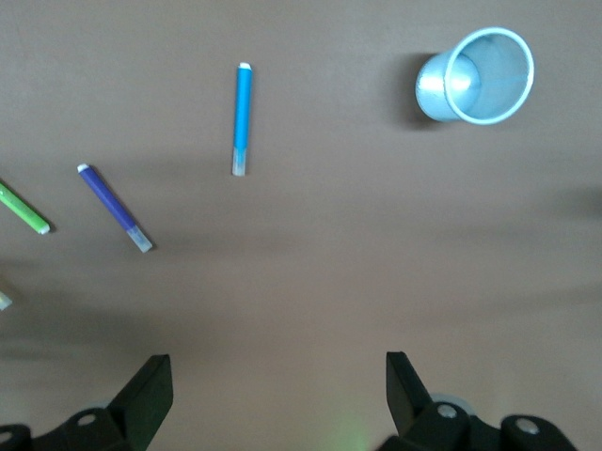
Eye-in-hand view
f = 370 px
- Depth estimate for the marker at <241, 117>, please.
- 17.2 inches.
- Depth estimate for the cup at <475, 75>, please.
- 17.4 inches.
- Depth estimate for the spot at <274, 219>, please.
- 19.3 inches.
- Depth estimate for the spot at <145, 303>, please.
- 20.4 inches.
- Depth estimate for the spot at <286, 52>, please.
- 16.9 inches.
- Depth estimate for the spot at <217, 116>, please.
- 17.6 inches.
